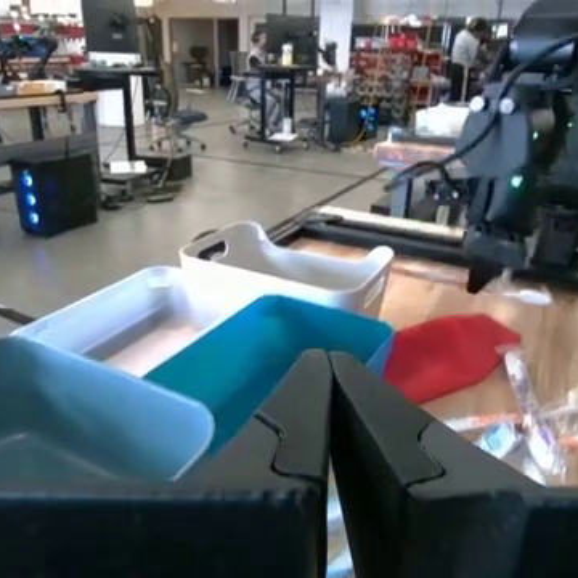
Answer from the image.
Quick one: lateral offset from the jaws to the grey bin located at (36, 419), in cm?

19.1 cm left.

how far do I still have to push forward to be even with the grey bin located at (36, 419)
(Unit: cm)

Around 23.1 cm.

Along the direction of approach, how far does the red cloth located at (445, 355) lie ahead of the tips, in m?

Around 0.351 m.

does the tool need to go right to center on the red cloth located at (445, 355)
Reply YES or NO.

YES.

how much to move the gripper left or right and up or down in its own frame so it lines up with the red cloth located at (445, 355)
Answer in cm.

14.7 cm right / 17.0 cm down.

